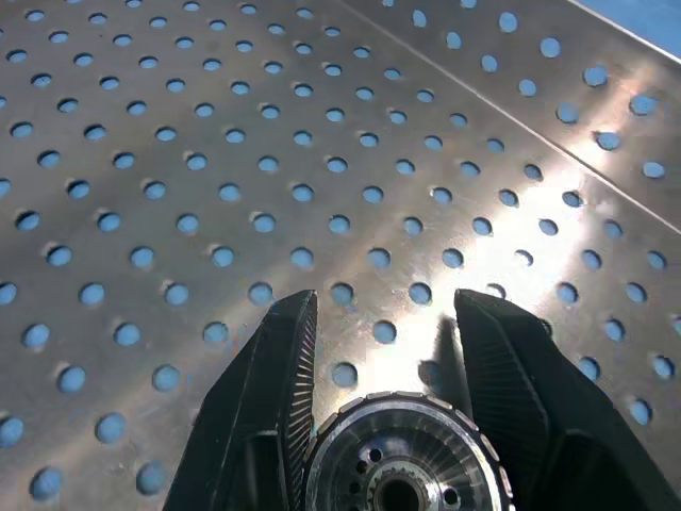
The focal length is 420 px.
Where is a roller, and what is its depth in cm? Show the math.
Location: (403, 457)
Opposite edges: (312, 451), (494, 451)
Apparent size = 494 − 312 = 182 px
True size ≈ 3.2 cm
Depth = focal length × true size ÷ apparent size = 420 × 3.2 ÷ 182 = 7.4 cm
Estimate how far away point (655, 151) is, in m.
0.139
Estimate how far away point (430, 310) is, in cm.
11.7
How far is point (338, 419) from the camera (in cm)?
7.8
